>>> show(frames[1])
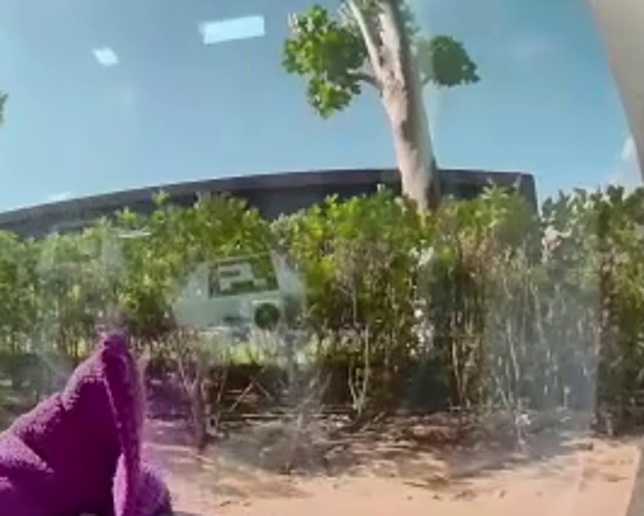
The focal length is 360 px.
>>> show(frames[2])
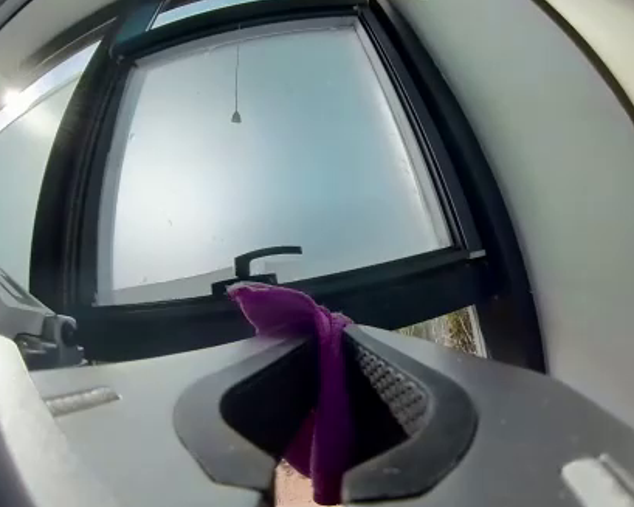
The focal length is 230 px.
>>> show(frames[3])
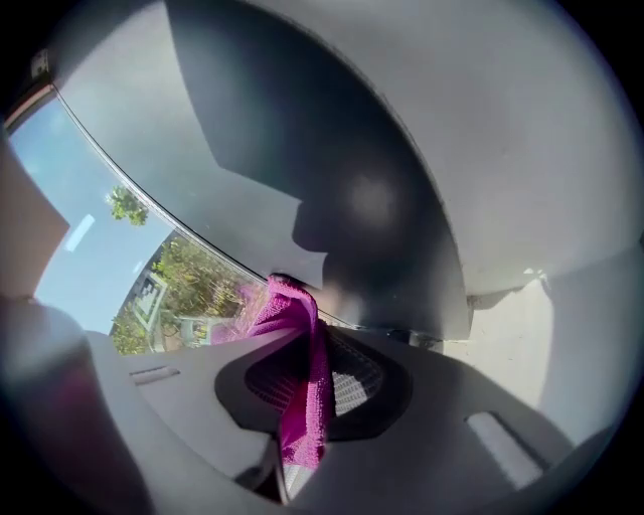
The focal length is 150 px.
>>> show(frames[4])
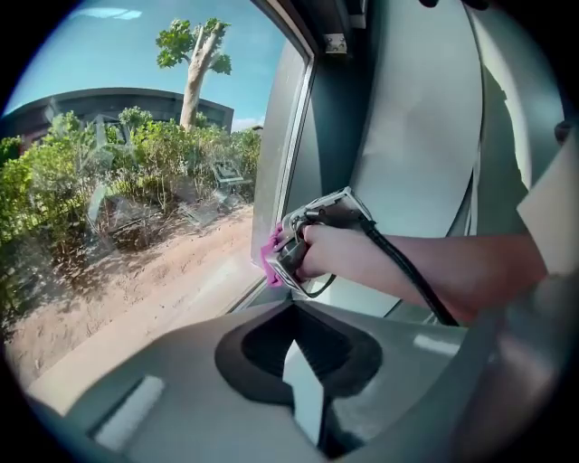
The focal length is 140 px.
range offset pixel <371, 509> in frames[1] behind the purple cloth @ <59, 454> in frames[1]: 21.9 inches
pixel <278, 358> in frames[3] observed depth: 2.7 inches
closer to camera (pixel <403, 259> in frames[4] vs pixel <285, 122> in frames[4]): Pixel <403, 259> in frames[4]
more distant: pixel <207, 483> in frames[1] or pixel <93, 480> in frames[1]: Pixel <207, 483> in frames[1]
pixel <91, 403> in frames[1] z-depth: 3.1 inches
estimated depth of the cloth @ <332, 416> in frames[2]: 4.2 inches
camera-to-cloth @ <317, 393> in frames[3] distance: 3.2 inches
